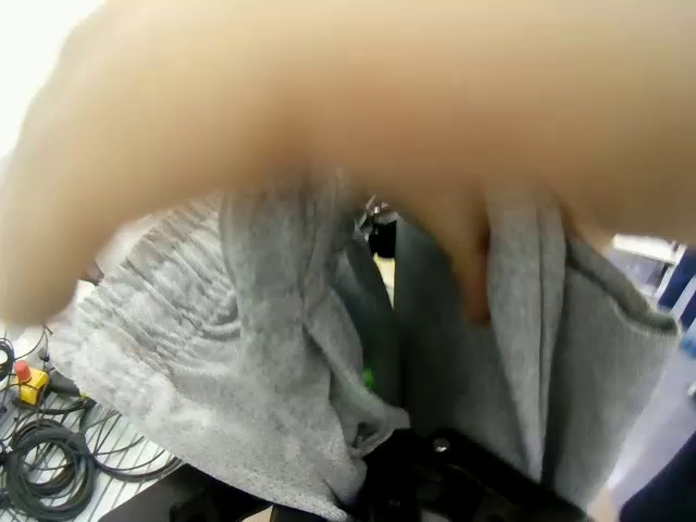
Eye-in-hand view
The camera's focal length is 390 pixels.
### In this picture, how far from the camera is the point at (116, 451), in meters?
0.60

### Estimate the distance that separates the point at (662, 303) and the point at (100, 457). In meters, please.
3.70

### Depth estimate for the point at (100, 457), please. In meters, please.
0.58

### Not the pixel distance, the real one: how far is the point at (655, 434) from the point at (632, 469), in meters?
0.36

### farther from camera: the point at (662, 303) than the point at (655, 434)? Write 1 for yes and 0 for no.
1

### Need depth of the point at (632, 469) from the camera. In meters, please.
1.39

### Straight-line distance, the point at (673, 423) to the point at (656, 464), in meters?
0.43

